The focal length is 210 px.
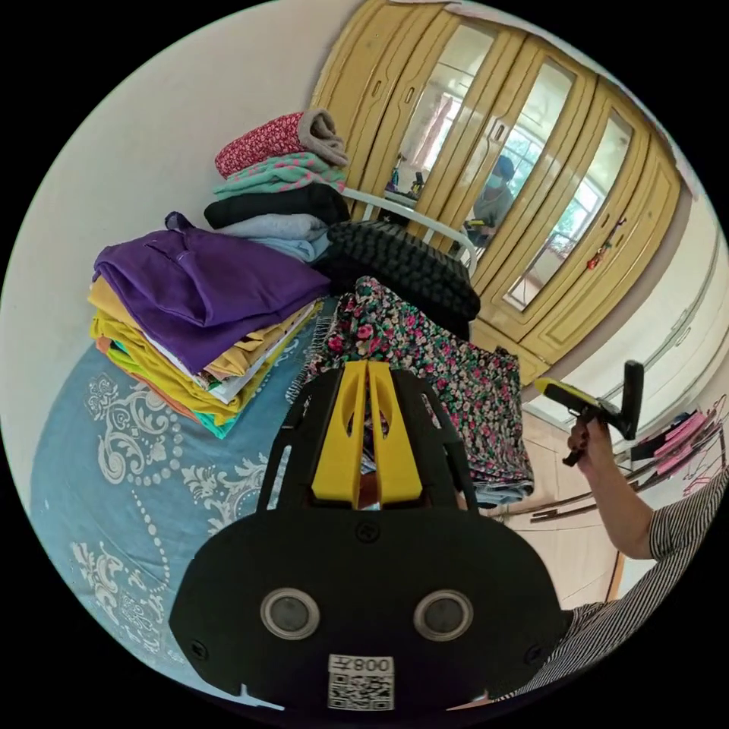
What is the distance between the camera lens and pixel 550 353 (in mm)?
1075

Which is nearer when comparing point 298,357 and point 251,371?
point 251,371

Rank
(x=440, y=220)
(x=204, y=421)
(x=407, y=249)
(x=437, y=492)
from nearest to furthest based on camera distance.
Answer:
(x=437, y=492)
(x=204, y=421)
(x=407, y=249)
(x=440, y=220)

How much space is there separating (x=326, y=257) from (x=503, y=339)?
110.9 centimetres

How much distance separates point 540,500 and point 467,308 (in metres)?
1.492

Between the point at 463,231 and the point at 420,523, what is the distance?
1.112 m

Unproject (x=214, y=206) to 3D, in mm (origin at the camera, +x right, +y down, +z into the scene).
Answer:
(-453, -480, 413)

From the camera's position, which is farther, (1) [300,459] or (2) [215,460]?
(2) [215,460]

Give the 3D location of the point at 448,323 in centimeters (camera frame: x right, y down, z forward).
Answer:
(19.7, -12.0, 50.5)

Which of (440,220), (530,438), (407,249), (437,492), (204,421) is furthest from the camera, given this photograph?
(530,438)

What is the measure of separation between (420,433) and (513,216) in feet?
3.559

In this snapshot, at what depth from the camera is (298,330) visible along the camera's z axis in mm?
413

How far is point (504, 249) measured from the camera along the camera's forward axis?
0.779 m

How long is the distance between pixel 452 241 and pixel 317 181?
0.672 meters

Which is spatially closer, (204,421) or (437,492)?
(437,492)

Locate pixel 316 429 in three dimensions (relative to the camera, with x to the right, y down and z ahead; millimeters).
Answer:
(-21, 23, 82)

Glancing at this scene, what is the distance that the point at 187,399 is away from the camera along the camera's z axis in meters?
0.218

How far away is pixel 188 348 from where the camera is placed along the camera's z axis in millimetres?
169

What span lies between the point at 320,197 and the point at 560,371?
5.219ft

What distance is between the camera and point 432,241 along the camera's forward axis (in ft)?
2.762

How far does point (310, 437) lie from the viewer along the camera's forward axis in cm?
7.9

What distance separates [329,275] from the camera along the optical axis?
1.702 feet

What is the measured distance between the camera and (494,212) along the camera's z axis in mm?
706
